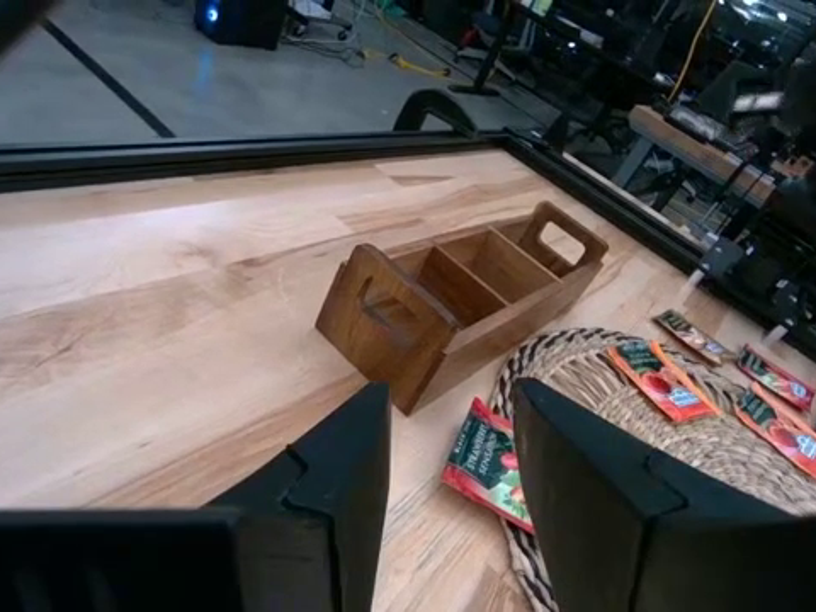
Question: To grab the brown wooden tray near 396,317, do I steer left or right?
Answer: Left, as far as I can tell.

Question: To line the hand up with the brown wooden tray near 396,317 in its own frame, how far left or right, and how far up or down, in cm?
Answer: Move 1.6 centimeters to the left and 4.8 centimeters down.

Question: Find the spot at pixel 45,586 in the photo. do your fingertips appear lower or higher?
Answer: The fingertips are higher in the photo.

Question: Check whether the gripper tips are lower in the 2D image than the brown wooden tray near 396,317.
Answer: Yes.

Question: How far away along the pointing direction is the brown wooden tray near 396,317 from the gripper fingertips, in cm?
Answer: 17.7 centimeters from the fingertips.

